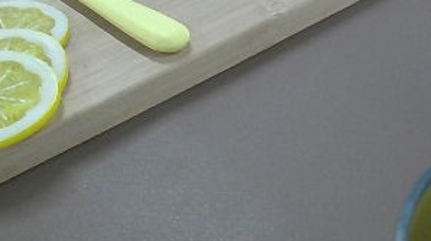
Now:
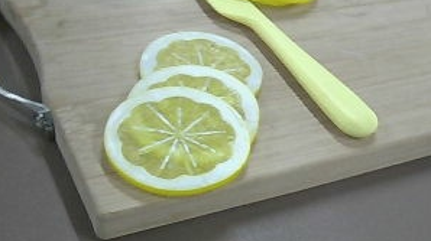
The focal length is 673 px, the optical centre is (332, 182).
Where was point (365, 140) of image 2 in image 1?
[181, 53]
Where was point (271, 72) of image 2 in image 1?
[79, 19]
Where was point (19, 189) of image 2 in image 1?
out of view
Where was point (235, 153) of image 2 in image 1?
[44, 97]
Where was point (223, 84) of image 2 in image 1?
[24, 39]
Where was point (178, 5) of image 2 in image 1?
out of view
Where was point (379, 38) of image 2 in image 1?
out of view
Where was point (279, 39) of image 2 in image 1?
out of view
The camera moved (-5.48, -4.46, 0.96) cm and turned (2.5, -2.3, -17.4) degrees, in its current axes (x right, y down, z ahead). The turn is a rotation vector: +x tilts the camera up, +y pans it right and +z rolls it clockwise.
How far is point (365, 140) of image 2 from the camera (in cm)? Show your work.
In image 1: (181, 53)
Lens distortion: small
Without the rotation = (181, 53) rotated by (-2.5, 2.3, 17.4) degrees = (250, 49)
Parallax in x = 250 − 365 = -115 px
Pixels from centre = 250 − 332 = -82 px
Depth = (focal length × move right − pixels from centre × move ahead) ÷ parallax = (673 × (-5.48) − (-82) × 0.96) ÷ (-115) = (-3688.04 − (-78.72)) ÷ (-115) = -3609.32 ÷ (-115) = 31.4 cm
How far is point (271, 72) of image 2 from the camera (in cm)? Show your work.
In image 1: (79, 19)
Lens distortion: small
Without the rotation = (79, 19) rotated by (-2.5, 2.3, 17.4) degrees = (166, -11)
Parallax in x = 166 − 271 = -105 px
Pixels from centre = 166 − 332 = -166 px
Depth = (focal length × move right − pixels from centre × move ahead) ÷ parallax = (673 × (-5.48) − (-166) × 0.96) ÷ (-105) = (-3688.04 − (-159.36)) ÷ (-105) = -3528.68 ÷ (-105) = 33.6 cm
